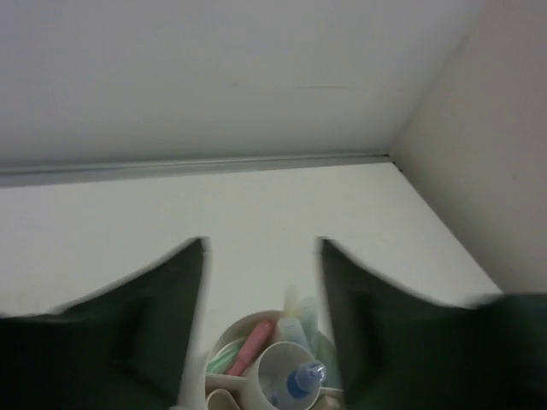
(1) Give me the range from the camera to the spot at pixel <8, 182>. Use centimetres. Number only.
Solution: 47.0
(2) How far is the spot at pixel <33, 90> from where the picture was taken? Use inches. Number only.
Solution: 18.0
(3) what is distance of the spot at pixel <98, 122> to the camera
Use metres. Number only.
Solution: 0.530
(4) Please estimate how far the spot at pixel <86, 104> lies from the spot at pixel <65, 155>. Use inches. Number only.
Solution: 4.0
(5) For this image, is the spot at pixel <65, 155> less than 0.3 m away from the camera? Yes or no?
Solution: No
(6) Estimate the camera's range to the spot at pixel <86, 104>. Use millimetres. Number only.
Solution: 500
